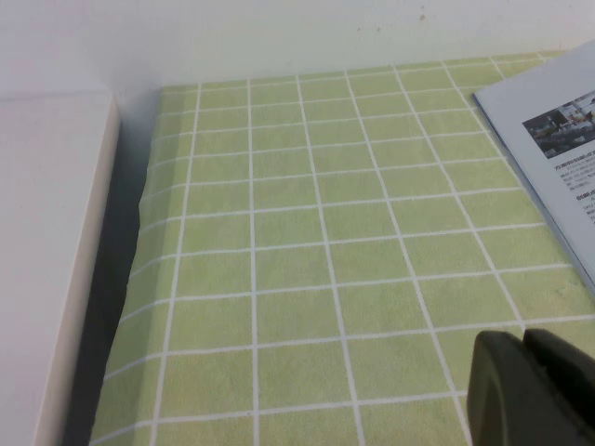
Do you think the spot at pixel (575, 377) or the spot at pixel (442, 374) is closer to the camera? Answer: The spot at pixel (575, 377)
how far away is the spot at pixel (170, 98) from the camera in this shot Answer: 57.9 cm
Give the 3D distance separating the spot at pixel (368, 59) and the spot at pixel (170, 98). Answer: 21.3 cm
Depth to the spot at pixel (368, 59), please. Answer: 60.2 cm
Where along the depth axis is the spot at pixel (575, 164), counting from the camera? Answer: 44.8 cm
Less than 130 cm from the camera: is that where the spot at pixel (96, 134) is? Return a boolean. Answer: True
Depth of the spot at pixel (550, 272) from the viewer? Answer: 36.1 cm
